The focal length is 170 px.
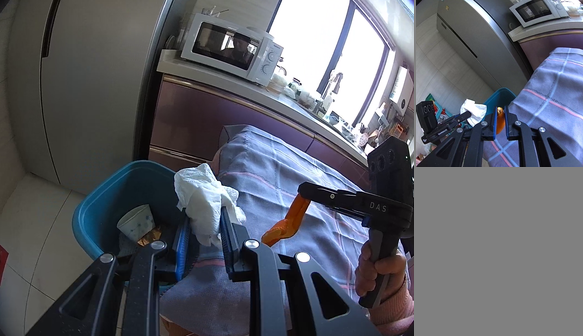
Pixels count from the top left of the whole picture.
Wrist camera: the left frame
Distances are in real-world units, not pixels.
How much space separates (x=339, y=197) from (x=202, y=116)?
588 mm

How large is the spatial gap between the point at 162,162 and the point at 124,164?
18.2cm

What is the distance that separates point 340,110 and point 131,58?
1.84 metres

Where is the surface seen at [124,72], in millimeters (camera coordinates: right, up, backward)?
(-264, 310, -443)

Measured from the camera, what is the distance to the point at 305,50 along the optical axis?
3.171 feet

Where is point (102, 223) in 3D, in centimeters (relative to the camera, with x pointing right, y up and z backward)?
(-18.9, -10.0, -25.7)

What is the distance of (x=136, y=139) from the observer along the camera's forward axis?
2.105ft

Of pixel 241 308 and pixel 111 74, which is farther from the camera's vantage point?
pixel 111 74

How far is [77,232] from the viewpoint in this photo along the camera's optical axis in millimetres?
160

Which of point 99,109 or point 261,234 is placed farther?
point 99,109

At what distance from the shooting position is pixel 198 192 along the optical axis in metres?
0.11

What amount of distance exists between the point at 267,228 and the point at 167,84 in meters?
0.58

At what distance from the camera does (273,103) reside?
0.61 m

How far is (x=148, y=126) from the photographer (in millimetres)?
701

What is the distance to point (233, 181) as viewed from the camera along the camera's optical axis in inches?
10.63

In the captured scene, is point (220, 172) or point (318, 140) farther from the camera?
point (318, 140)

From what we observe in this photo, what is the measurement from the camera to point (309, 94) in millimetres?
1031
